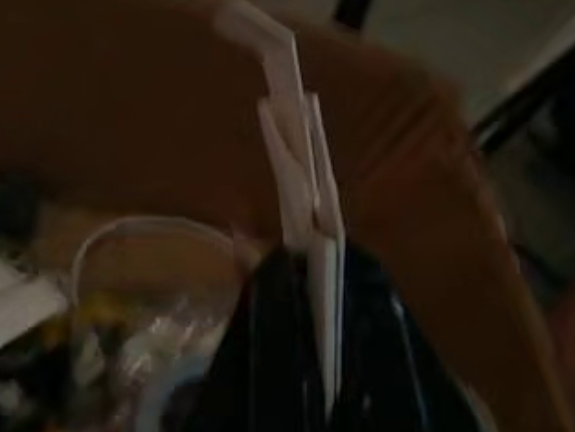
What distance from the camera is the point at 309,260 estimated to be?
0.311 ft

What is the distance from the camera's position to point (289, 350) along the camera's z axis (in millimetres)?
84

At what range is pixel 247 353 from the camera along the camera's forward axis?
8.7 centimetres

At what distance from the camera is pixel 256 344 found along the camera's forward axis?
0.282 ft

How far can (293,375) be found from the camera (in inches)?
3.21

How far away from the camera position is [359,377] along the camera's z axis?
0.080 m

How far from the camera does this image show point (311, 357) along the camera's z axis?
84 mm

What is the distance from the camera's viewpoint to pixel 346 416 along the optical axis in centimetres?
7.9

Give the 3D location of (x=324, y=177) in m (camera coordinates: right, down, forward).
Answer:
(0.005, -0.005, 0.096)

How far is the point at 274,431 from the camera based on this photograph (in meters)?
0.077

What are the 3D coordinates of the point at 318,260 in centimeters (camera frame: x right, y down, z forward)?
(0.4, 0.5, 9.2)
